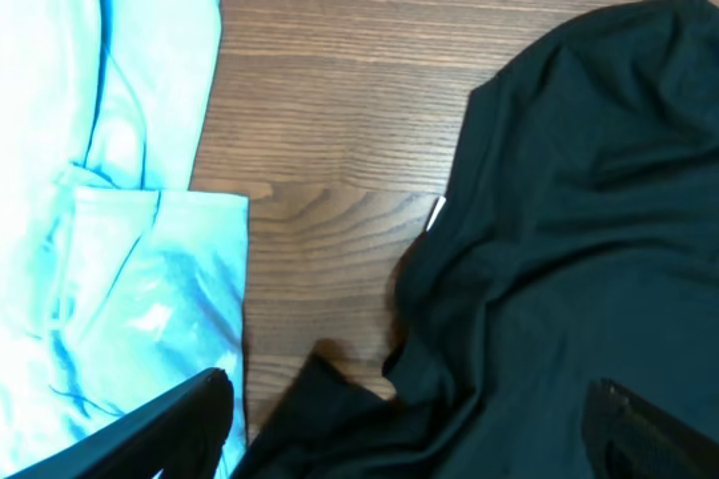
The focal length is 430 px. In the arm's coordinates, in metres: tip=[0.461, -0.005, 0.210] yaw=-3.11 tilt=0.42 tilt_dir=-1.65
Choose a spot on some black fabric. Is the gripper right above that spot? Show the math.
Black fabric: at (623, 260)
Going straight down, the gripper lands at: (394, 276)
Offset right in the picture ≈ 0.166 m
Offset up in the picture ≈ 0.014 m
Picture right, in the arm's axes = (cos(yaw), sin(yaw)) = (cos(-3.11), sin(-3.11)) = (-1.000, -0.032)
Picture up, in the arm's axes = (-sin(yaw), cos(yaw)) = (0.032, -1.000)
Move = offset right × picture right + offset up × picture up = 0.166 × (-1.000, -0.032) + 0.014 × (0.032, -1.000) = (-0.166, -0.019) m
Goal = tip + move = (0.461, -0.005) + (-0.166, -0.019) = (0.295, -0.024) m
Distance to move = √((-0.166)² + (-0.019)²) = 0.167 m
Lined up (within 0.02 m)? 0.167 ≥ 0.02, so no
